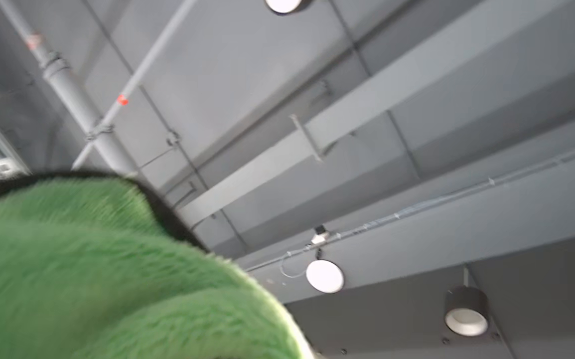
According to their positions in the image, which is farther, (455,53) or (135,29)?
(135,29)

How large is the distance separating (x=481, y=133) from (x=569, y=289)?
3.173 feet

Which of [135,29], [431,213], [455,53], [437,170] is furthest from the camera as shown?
[135,29]

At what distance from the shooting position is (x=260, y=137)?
8.013 feet

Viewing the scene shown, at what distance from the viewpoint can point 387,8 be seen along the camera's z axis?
201.3 centimetres

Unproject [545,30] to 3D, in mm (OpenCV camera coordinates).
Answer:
(1080, -576, 1847)

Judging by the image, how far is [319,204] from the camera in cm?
254.2

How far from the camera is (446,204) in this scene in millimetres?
1796

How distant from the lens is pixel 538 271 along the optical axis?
2.17 metres

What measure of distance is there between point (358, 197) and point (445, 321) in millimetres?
943

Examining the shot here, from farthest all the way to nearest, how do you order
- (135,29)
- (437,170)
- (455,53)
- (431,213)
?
(135,29) > (437,170) > (431,213) > (455,53)

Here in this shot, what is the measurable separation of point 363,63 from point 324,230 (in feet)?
3.03

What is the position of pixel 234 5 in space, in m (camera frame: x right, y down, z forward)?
(-0.349, -0.968, 2.198)

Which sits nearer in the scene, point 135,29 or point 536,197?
point 536,197

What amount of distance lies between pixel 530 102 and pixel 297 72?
3.783ft

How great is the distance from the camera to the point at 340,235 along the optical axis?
2.10 metres

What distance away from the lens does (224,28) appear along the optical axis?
2.27 meters

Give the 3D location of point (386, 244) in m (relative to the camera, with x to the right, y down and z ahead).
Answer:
(0.527, 0.356, 1.990)

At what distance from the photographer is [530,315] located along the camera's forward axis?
227.6 cm

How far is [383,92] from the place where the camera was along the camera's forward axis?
1.68 m

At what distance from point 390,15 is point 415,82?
0.56 m

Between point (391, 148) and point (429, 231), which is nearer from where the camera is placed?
point (429, 231)

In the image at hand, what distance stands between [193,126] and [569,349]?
9.078 ft
